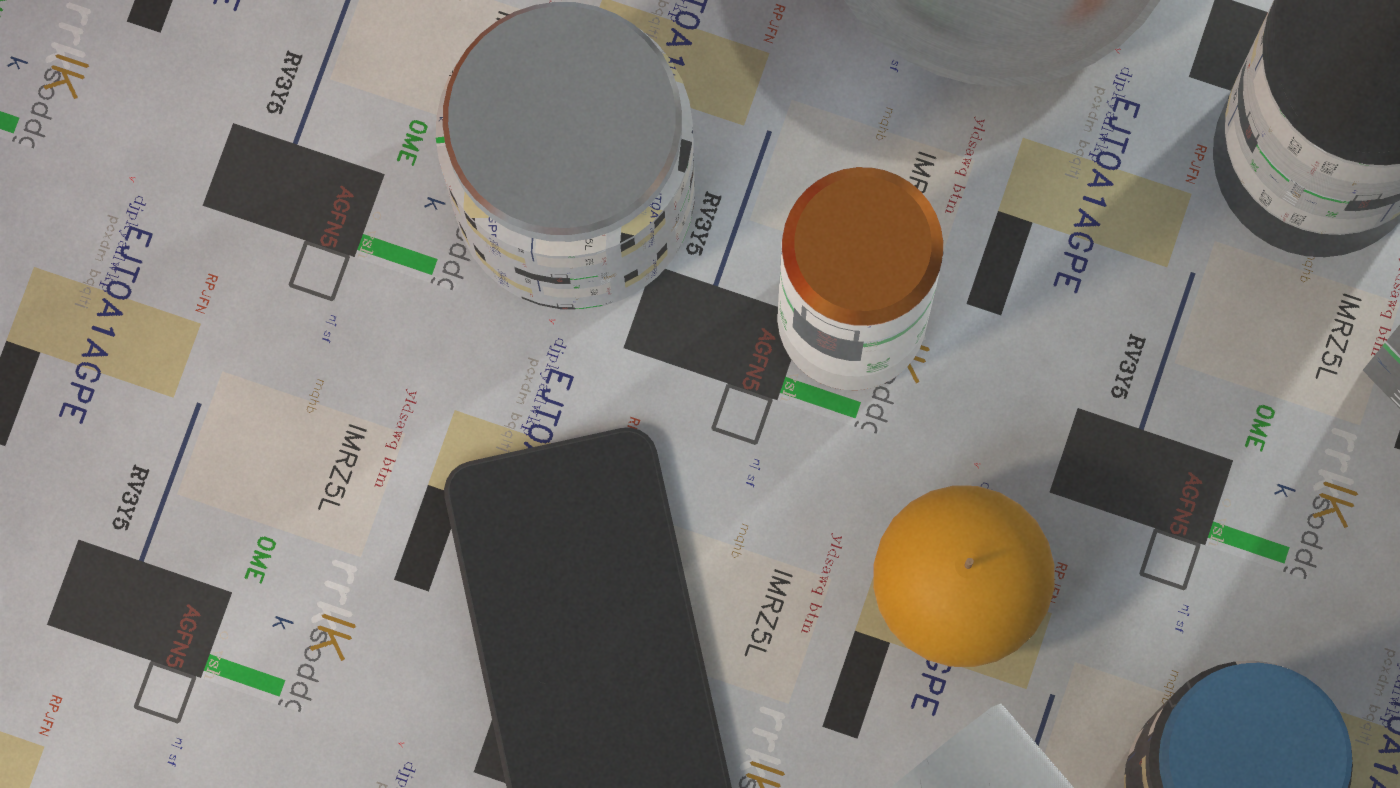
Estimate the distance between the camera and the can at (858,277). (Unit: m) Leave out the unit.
1.44

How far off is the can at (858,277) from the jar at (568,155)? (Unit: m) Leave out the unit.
0.11

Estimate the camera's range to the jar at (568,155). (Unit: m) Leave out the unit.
1.46

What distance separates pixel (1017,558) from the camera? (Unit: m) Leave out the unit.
1.51

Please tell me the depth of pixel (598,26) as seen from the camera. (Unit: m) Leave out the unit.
1.47

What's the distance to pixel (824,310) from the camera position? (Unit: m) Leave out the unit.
1.44

